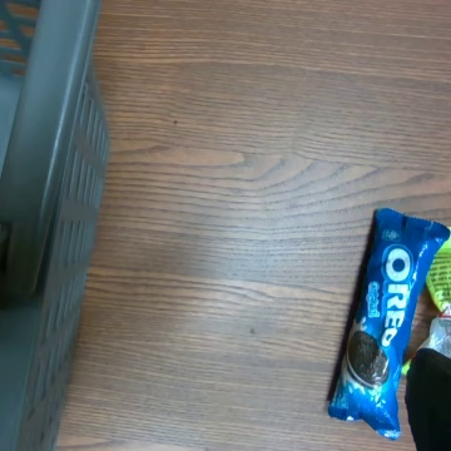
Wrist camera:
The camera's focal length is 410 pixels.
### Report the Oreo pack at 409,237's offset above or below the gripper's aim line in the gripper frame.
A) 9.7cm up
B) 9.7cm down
B) 9.7cm down

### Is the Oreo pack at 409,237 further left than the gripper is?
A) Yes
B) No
B) No

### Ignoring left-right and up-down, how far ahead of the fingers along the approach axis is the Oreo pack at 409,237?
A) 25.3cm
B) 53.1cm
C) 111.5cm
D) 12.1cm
A) 25.3cm

